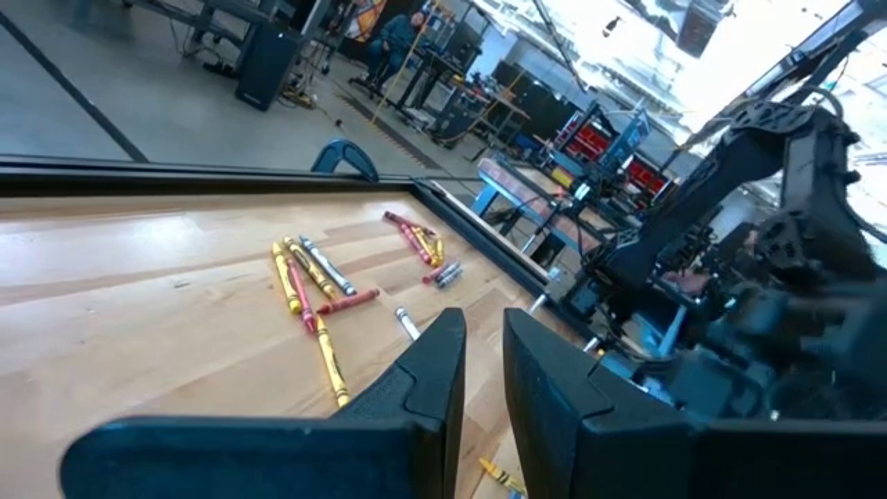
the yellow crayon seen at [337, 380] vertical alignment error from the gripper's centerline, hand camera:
14.7 cm down
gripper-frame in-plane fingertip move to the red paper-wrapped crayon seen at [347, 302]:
10.4 cm left and 13.2 cm down
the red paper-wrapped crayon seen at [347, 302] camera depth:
42.1 cm
